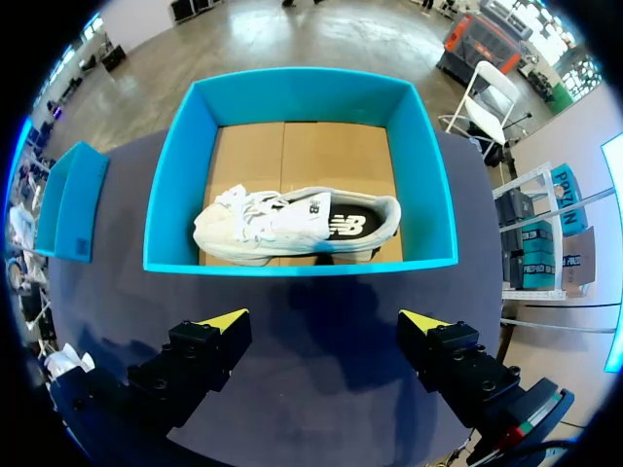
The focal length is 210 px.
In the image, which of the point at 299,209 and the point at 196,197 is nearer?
the point at 299,209

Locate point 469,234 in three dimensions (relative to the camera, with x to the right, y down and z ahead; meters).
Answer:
(0.319, -0.010, 0.372)

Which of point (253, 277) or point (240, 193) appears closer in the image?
point (240, 193)

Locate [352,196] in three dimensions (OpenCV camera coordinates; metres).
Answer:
(0.036, -0.057, 0.263)

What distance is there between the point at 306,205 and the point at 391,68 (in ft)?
7.460

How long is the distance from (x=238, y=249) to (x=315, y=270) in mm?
118

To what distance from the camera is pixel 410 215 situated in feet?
1.040

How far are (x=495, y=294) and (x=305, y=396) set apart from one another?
1.591ft

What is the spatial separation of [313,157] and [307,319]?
0.282m

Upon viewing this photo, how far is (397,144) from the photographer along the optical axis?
0.339m

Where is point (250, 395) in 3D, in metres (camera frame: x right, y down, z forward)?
(-0.137, 0.287, 0.277)

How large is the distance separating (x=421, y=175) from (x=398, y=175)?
79 mm

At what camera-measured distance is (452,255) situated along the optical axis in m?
0.213

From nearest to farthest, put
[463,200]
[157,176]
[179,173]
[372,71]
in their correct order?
[157,176]
[179,173]
[463,200]
[372,71]

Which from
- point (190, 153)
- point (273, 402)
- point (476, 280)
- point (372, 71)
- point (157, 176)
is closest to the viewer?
point (157, 176)

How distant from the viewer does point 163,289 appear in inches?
11.37

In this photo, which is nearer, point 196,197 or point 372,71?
point 196,197

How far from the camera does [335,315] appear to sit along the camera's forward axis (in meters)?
0.319

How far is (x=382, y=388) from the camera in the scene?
304mm

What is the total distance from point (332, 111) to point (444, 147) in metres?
0.284

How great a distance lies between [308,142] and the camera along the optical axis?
355 millimetres

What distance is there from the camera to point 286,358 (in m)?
0.298

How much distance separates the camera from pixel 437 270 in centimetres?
35.0
